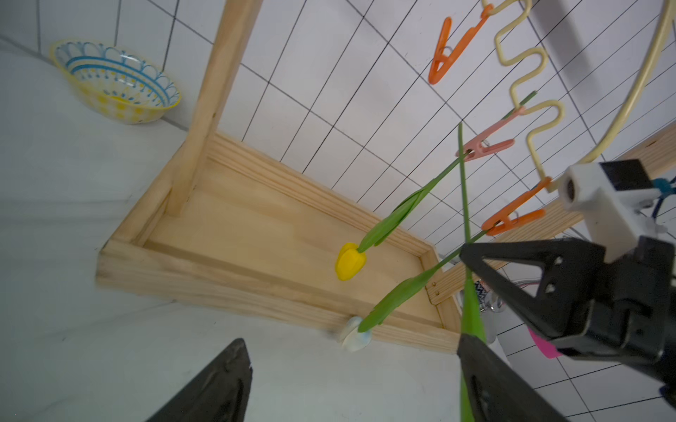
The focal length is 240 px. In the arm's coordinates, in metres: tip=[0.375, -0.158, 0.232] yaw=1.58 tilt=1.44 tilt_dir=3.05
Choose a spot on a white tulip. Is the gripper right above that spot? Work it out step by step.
White tulip: pixel (354, 338)
Going straight down, the gripper lands: below the image
Error right in the image ≈ 0.136 m
Error up in the image ≈ 0.111 m
Image right, in the arm's axes = (cos(yaw), sin(yaw)) = (cos(1.58), sin(1.58)) = (-0.009, 1.000)
Image up, in the arm's axes = (-sin(yaw), cos(yaw)) = (-1.000, -0.009)
Move = error right × image right + error up × image up = 0.136 × (-0.009, 1.000) + 0.111 × (-1.000, -0.009) = (-0.112, 0.135) m
New position = tip + move = (0.375, -0.158) + (-0.112, 0.135) = (0.263, -0.023) m
Length of the move = √((-0.112)² + 0.135²) = 0.175 m
Lined up (within 0.02 m)? 0.175 ≥ 0.02, so no
